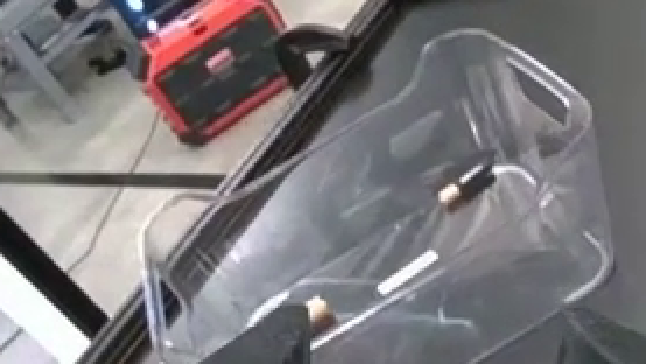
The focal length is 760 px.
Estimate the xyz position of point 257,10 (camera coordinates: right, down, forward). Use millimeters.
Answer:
(-212, -566, 2547)

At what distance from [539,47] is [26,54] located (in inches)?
118.61

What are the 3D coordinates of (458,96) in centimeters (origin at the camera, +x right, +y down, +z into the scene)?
(9.3, -5.8, 51.4)

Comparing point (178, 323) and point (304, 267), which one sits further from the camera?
point (304, 267)

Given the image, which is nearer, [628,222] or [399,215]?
[628,222]

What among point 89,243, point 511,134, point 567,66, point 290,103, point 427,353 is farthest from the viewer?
point 89,243

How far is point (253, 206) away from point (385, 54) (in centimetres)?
29.5

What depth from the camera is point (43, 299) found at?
70.30 inches

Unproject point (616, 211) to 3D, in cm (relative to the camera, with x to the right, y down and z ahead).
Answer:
(18.0, 1.8, 45.1)

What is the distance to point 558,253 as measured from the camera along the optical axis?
39.9 cm

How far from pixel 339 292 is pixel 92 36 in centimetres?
345.7

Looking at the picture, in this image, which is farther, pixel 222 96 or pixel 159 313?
pixel 222 96

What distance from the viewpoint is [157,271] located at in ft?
1.541

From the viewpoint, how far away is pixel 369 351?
15.24 inches

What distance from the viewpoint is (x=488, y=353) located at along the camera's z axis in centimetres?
41.4

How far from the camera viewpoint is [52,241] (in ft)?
8.460

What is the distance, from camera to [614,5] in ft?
2.051

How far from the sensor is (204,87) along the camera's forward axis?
2599 millimetres

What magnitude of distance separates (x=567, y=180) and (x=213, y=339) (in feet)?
0.851

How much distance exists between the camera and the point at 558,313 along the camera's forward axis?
415mm

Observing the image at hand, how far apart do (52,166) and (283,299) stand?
2756 mm

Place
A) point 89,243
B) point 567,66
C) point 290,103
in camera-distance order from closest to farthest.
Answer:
point 567,66 → point 290,103 → point 89,243
